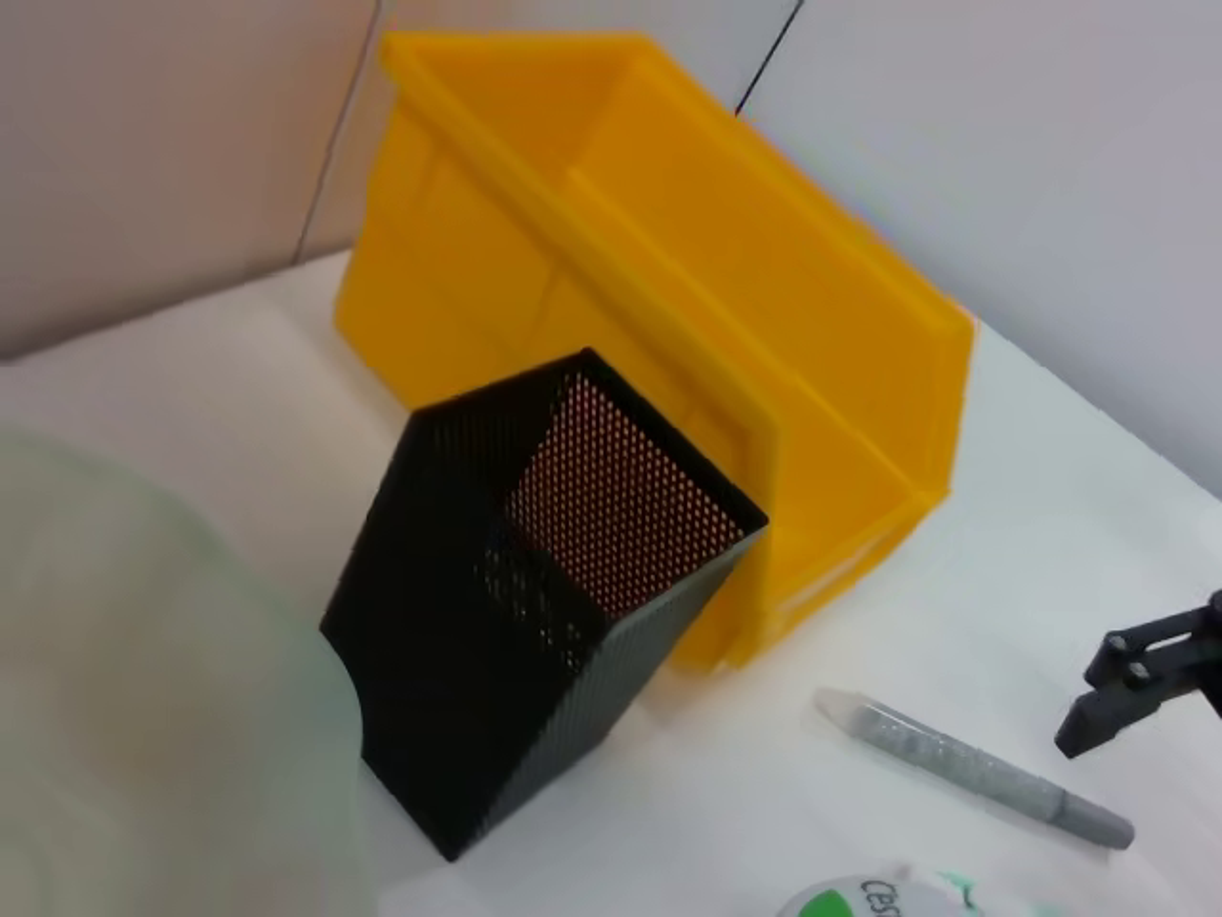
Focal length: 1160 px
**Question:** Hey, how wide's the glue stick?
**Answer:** 17 mm.

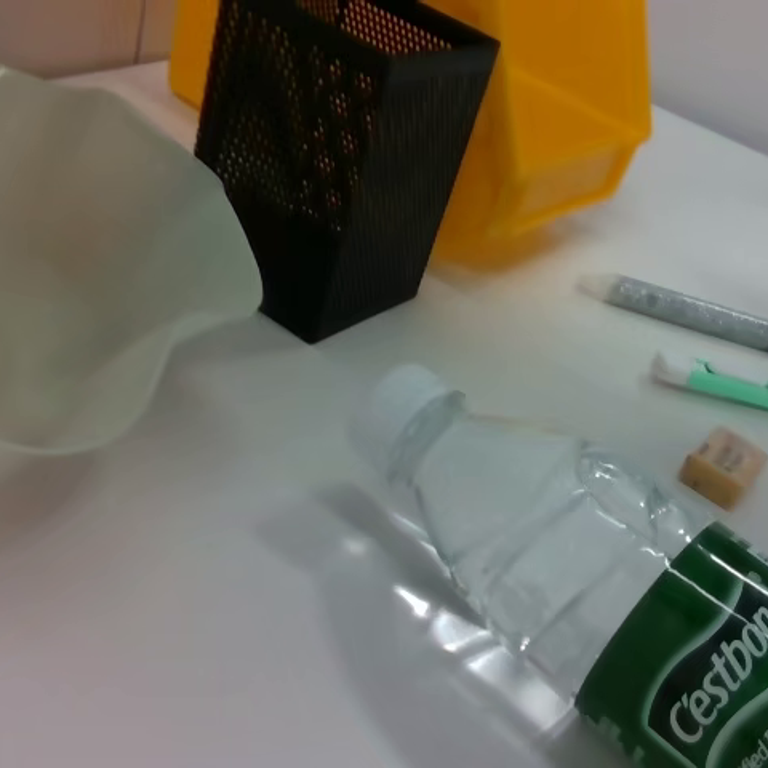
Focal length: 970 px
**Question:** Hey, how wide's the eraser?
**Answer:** 23 mm.

